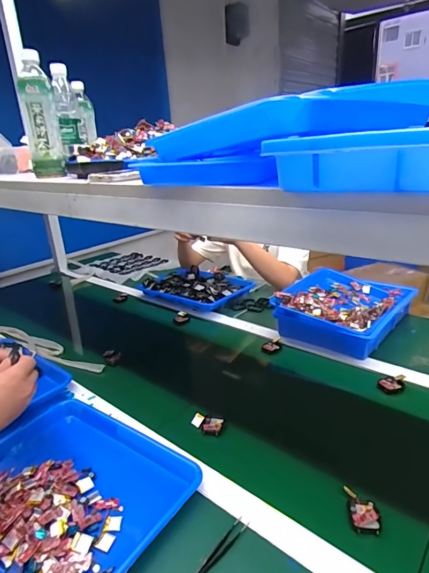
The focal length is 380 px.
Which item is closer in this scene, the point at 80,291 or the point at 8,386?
the point at 8,386

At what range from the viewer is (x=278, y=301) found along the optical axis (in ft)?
3.013

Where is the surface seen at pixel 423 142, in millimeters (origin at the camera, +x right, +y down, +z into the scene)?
(142, -97, 256)

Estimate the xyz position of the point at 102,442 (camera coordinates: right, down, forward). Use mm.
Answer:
(-187, 260, 631)

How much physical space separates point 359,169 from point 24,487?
579 millimetres

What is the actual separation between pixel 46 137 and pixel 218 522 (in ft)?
2.230

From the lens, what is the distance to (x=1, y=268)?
6.754ft

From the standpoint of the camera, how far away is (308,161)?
0.979ft

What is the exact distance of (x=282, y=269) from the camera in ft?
3.866

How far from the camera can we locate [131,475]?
569 mm

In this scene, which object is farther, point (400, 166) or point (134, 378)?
point (134, 378)

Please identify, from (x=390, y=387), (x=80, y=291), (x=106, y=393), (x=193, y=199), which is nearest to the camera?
(x=193, y=199)

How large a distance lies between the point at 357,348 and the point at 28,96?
79.5 centimetres

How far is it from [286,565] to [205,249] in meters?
1.068

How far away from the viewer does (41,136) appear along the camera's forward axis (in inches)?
26.62

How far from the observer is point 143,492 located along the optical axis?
535 mm

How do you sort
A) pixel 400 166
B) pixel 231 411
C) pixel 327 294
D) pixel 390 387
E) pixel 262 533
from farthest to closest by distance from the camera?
pixel 231 411 > pixel 327 294 > pixel 390 387 > pixel 262 533 > pixel 400 166

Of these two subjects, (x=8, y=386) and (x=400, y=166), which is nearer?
(x=400, y=166)

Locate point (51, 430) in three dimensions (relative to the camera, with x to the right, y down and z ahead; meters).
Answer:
(-0.281, 0.248, 0.649)

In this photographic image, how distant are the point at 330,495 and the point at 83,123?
0.920 meters

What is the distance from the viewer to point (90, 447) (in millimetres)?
624

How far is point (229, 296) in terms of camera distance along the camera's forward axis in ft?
3.590

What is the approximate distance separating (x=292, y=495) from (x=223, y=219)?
0.405 m
